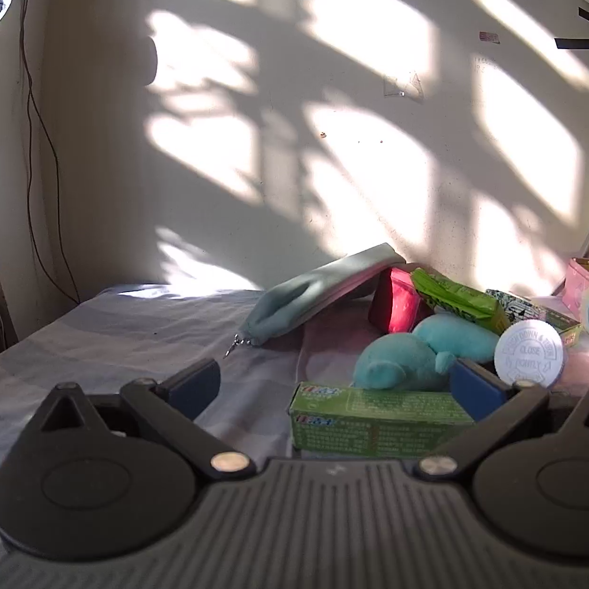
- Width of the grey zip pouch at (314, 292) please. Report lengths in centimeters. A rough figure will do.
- 4 cm.
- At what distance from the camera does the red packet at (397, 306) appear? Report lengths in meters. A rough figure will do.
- 0.37 m.
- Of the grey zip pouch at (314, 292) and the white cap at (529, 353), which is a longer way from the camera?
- The grey zip pouch.
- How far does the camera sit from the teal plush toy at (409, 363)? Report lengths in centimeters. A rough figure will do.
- 24 cm.
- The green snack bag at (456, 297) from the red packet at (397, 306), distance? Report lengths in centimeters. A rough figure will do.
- 12 cm.
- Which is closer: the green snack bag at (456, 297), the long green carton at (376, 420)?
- The long green carton.
